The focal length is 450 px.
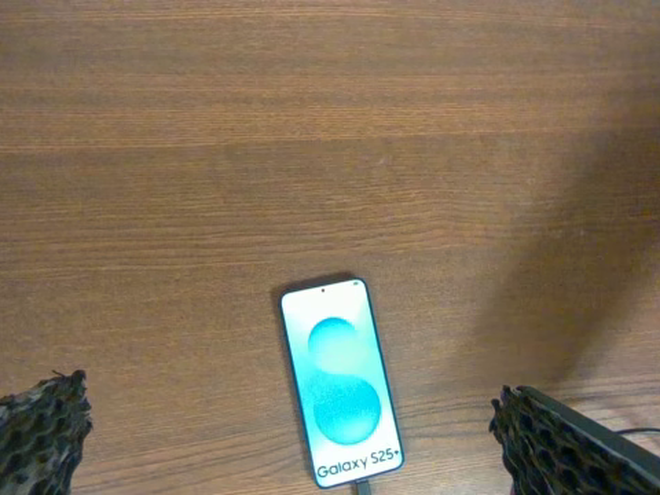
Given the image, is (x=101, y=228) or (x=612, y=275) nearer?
(x=101, y=228)

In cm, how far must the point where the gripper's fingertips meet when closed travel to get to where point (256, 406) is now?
28.1

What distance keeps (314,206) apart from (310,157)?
0.045m

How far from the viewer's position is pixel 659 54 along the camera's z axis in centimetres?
50.4

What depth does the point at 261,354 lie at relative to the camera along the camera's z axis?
0.362 m

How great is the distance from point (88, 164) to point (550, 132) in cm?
43.3

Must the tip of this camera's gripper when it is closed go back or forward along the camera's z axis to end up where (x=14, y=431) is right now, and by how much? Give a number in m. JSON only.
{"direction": "back", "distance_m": 0.025}

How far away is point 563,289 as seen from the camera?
0.433 meters

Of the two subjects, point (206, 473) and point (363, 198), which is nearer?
point (206, 473)

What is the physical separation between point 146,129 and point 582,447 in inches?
14.88

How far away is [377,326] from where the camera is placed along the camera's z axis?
15.22 inches

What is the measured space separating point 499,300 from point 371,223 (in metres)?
0.137

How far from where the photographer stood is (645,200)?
0.469 m

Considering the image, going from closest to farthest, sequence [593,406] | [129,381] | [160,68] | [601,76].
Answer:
[129,381], [160,68], [593,406], [601,76]

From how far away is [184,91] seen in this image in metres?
0.381

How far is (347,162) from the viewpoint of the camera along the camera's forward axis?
1.326 ft

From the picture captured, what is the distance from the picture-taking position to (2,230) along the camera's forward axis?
33.2 cm

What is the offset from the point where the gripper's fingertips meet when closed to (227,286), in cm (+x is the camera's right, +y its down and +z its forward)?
(-7.7, -0.2, 26.9)

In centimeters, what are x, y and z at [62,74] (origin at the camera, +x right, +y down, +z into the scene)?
(-22.6, -14.6, 35.9)

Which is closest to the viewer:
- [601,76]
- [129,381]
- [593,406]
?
[129,381]

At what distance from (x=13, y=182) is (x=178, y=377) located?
0.672ft

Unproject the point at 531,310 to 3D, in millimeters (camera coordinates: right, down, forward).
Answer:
(184, 58, 422)

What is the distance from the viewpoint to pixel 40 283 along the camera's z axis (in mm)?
332

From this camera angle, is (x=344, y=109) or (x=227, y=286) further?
(x=344, y=109)

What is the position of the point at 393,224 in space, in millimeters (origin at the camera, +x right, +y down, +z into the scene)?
(56, -20, 405)

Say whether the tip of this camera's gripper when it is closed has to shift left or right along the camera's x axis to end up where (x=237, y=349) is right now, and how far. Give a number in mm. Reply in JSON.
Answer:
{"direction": "left", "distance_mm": 68}

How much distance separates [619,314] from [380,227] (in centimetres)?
24.9
